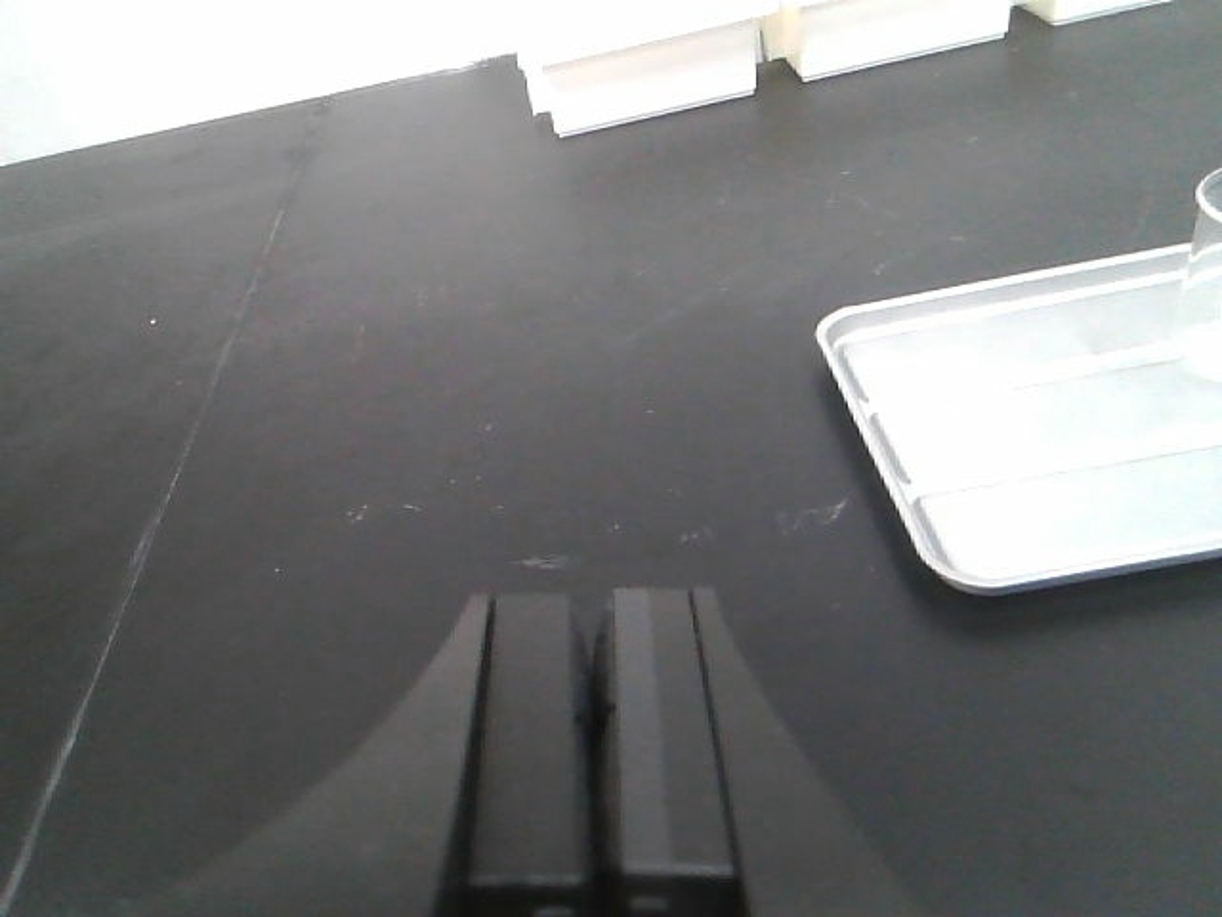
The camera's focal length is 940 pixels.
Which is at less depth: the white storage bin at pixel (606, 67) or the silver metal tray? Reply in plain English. Comparing the white storage bin at pixel (606, 67) with the silver metal tray, the nearer to the camera is the silver metal tray.
